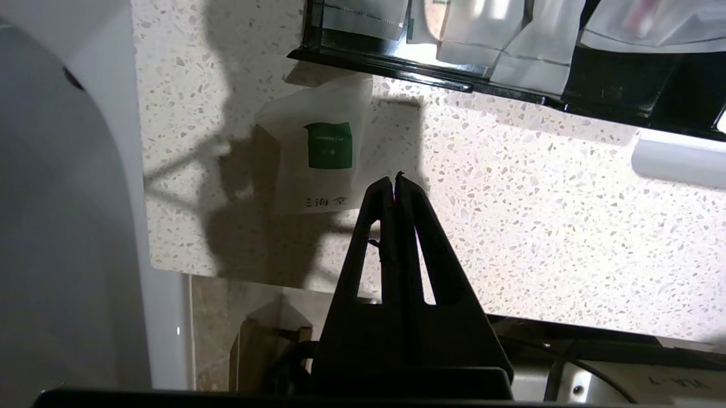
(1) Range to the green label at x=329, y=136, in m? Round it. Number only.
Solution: 0.21
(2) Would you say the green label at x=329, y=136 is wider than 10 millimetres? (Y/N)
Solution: Y.
